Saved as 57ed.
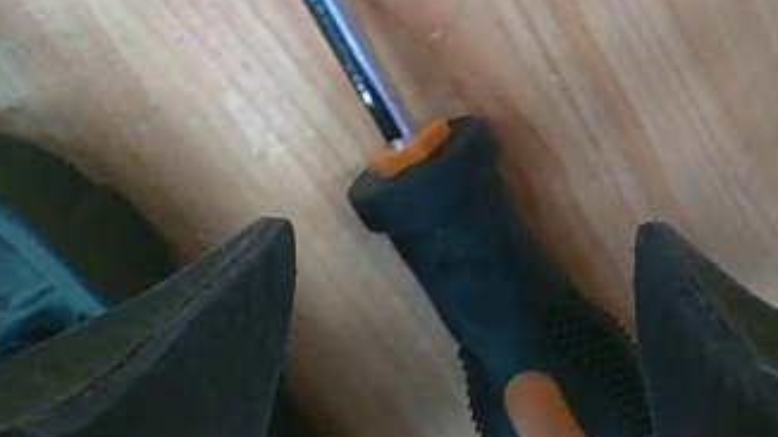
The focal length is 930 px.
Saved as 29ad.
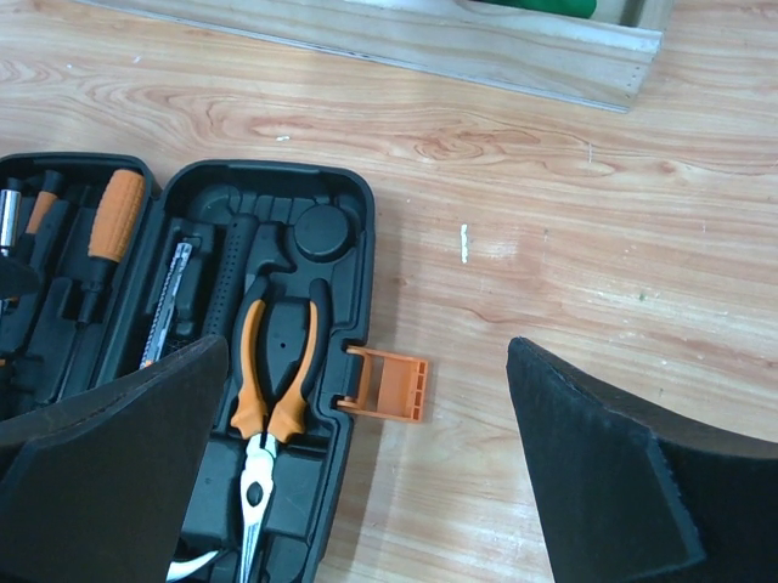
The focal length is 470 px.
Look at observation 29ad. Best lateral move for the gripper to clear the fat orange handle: right.
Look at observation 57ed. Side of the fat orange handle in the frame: right.
